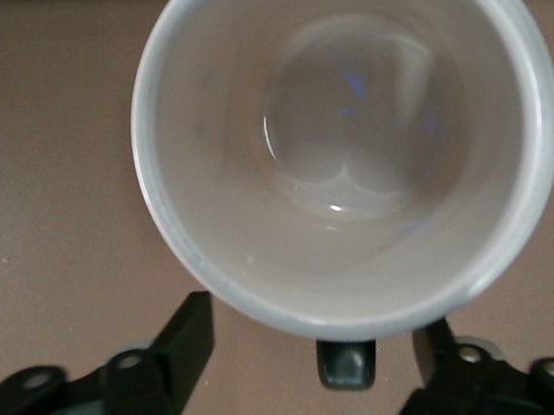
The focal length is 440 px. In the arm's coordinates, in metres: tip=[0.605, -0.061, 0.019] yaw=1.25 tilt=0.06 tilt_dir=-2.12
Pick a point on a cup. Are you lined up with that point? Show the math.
Cup: pixel (347, 103)
Where the gripper would land: (318, 280)
Offset right in the picture: about 0.012 m
Offset up in the picture: about 0.074 m
Picture right, in the arm's axes = (cos(yaw), sin(yaw)) = (cos(1.25), sin(1.25)) = (0.315, 0.949)
Picture up, in the arm's axes = (-sin(yaw), cos(yaw)) = (-0.949, 0.315)
Move = offset right * picture right + offset up * picture up = 0.012 * (0.315, 0.949) + 0.074 * (-0.949, 0.315) = (-0.066, 0.035) m
Target = tip + move = (0.605, -0.061) + (-0.066, 0.035) = (0.539, -0.026) m
Distance to move = sqrt((-0.066)^2 + 0.035^2) = 0.075 m
Lined up (within 0.02 m)? 0.075 >= 0.02, so no
